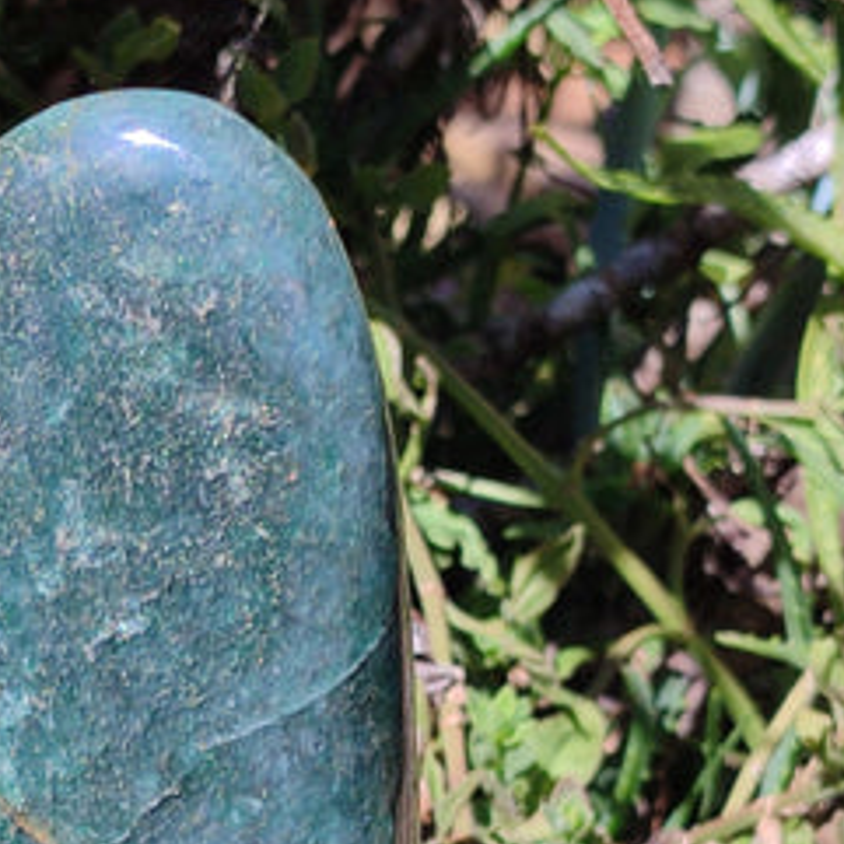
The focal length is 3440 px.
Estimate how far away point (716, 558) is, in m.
0.666
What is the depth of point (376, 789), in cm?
42.2
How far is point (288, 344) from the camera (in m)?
0.405
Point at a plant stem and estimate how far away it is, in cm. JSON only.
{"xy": [593, 527], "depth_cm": 61.7}
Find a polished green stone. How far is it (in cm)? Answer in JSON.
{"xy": [113, 744], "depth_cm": 41.7}
